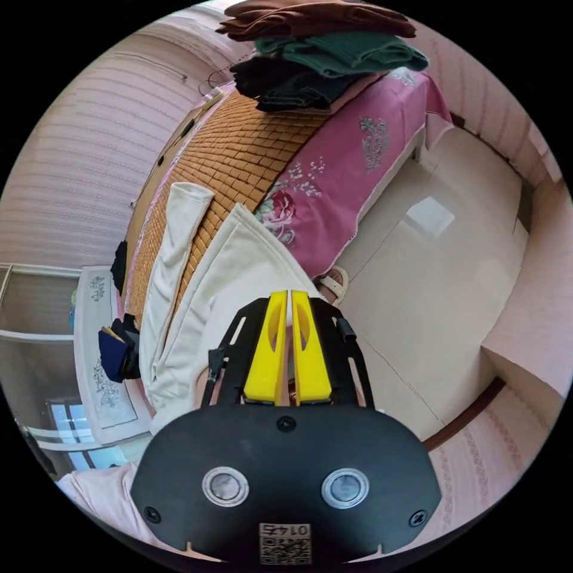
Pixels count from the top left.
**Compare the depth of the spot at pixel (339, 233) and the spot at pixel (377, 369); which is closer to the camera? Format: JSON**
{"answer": "spot at pixel (339, 233)"}

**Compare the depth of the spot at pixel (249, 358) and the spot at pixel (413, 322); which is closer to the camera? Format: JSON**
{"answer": "spot at pixel (249, 358)"}

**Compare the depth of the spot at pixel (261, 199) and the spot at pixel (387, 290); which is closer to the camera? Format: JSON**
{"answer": "spot at pixel (261, 199)"}

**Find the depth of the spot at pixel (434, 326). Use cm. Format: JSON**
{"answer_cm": 46.0}

